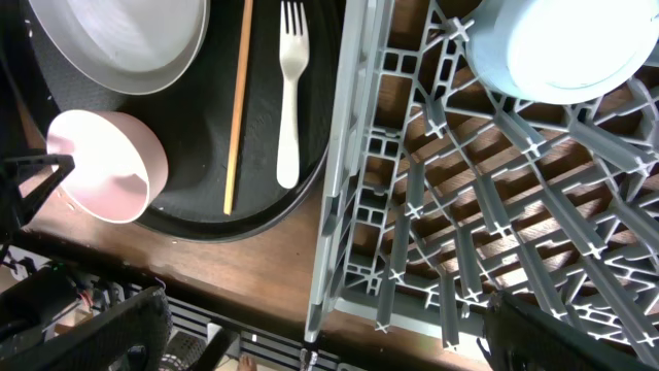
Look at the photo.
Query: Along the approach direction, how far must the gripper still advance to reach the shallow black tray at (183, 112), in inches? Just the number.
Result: 10.3
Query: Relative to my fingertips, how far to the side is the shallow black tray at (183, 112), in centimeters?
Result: left by 14.5
